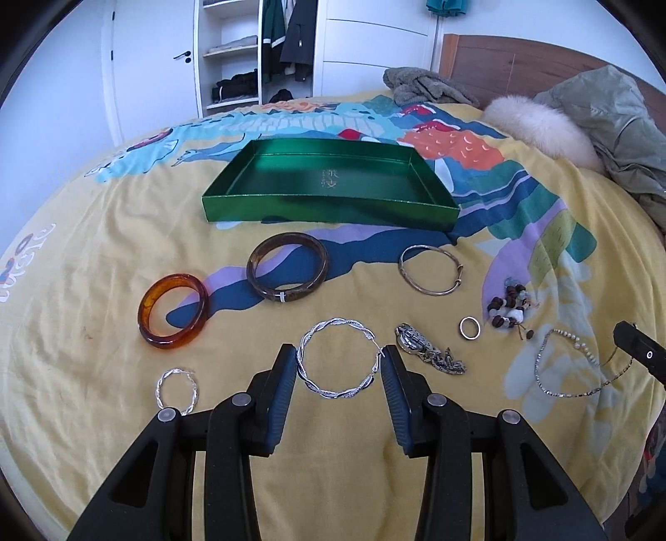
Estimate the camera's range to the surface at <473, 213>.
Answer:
12.2 inches or so.
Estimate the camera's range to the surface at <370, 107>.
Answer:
31.4 inches or so.
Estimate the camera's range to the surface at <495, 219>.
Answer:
12.1 inches or so.
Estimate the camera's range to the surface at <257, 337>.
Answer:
7.4 inches or so.
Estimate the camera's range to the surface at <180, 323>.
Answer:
7.6 inches or so.
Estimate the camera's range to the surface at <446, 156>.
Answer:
16.5 inches or so.
